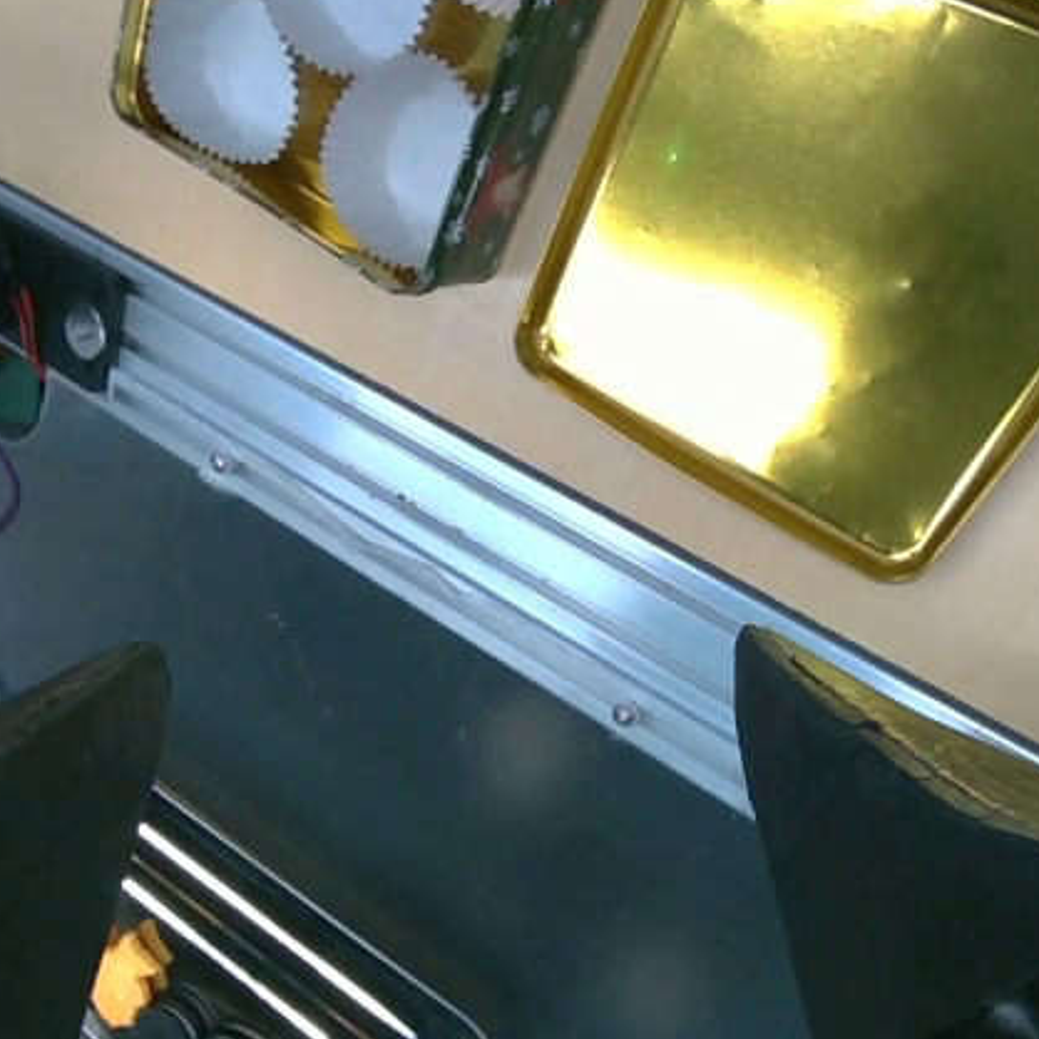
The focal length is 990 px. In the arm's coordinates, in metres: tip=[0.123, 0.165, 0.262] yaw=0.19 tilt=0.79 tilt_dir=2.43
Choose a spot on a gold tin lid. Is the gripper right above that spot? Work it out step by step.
Gold tin lid: at (876, 249)
Going straight down, the gripper lands at: (831, 418)
Error right in the image ~ 0.011 m
Error up in the image ~ 0.057 m
Image right, in the arm's axes = (cos(yaw), sin(yaw)) = (cos(0.19), sin(0.19)) = (0.982, 0.189)
Image up, in the arm's axes = (-sin(yaw), cos(yaw)) = (-0.189, 0.982)
Move = error right * image right + error up * image up = 0.011 * (0.982, 0.189) + 0.057 * (-0.189, 0.982) = (0.000, 0.058) m
Goal = tip + move = (0.123, 0.165) + (0.000, 0.058) = (0.123, 0.223) m
Length of the move = sqrt(0.000**2 + 0.058**2) = 0.058 m
Lined up (within 0.02 m)? 0.058 >= 0.02, so no
